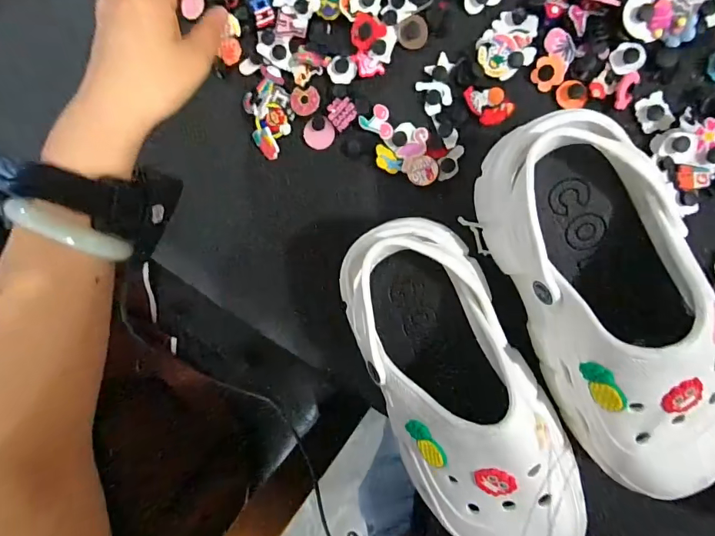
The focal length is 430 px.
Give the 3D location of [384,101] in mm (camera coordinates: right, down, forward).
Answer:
(23, -135, 352)

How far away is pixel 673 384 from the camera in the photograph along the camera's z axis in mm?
216

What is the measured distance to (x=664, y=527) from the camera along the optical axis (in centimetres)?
35.0

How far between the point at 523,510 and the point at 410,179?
24.4 cm

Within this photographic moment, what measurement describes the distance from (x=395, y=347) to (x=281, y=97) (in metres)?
0.23

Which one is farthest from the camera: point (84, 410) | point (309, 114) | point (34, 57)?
point (34, 57)

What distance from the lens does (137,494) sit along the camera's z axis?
75.0 centimetres

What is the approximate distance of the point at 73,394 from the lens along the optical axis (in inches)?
10.97

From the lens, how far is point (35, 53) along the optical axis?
44.6 cm

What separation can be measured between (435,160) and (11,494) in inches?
13.38

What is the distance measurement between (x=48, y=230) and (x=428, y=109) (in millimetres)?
274

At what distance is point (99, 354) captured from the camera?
294 millimetres

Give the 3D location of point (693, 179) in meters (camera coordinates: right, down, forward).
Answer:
(0.243, -0.064, 0.294)

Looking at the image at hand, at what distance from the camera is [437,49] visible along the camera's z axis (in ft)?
1.12

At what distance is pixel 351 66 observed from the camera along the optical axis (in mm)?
358

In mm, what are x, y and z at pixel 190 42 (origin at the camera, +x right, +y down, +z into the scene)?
(-113, -153, 304)

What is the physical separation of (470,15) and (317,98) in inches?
5.47

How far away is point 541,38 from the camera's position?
0.32 meters

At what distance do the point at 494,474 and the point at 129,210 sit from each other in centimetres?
30.2

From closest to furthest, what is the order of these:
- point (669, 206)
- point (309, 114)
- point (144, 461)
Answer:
point (669, 206) → point (309, 114) → point (144, 461)

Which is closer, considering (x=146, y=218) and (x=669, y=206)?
(x=669, y=206)

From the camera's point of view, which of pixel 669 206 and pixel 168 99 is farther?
pixel 168 99

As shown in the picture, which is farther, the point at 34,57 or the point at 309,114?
the point at 34,57
